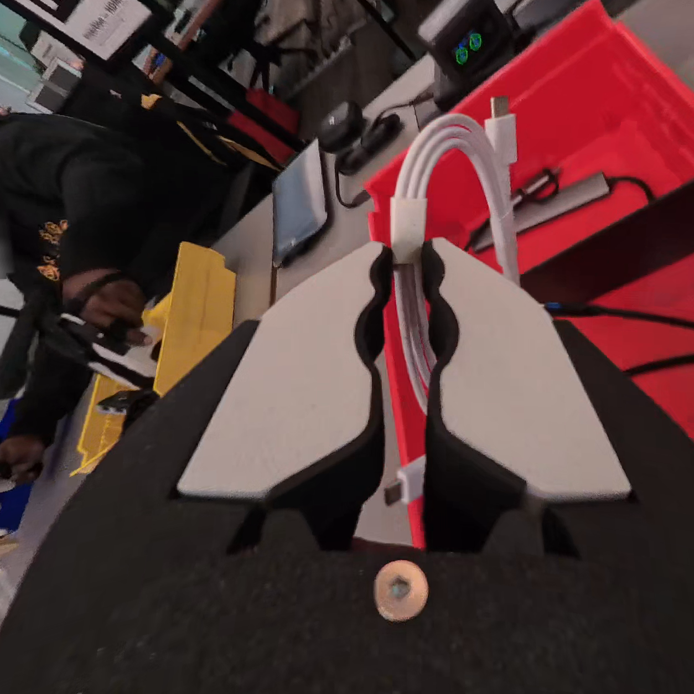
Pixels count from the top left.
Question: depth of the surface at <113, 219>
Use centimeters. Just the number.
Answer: 77.8

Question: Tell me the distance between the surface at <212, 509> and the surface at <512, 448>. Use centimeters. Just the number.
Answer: 4.4

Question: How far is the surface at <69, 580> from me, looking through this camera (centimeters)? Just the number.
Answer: 6.3

